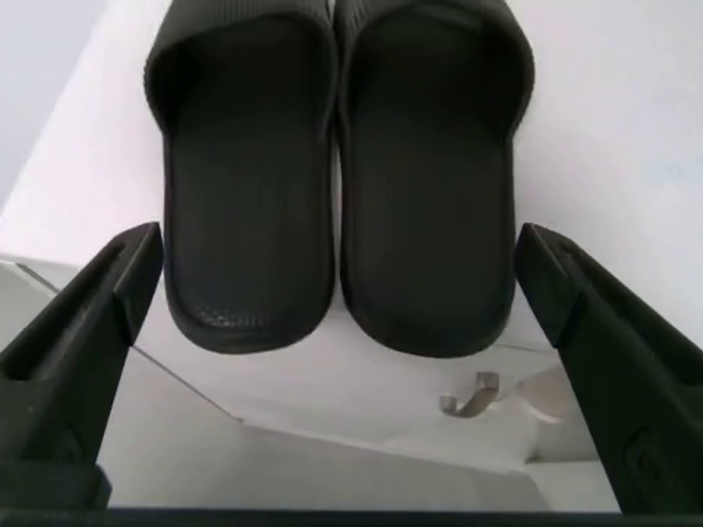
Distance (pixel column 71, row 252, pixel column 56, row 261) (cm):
0.9
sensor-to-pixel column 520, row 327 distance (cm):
22.2
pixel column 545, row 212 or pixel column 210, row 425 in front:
pixel column 545, row 212
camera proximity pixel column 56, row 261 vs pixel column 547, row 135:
pixel column 56, row 261
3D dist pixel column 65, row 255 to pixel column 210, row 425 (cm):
68.4
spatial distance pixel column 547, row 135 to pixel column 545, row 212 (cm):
4.9
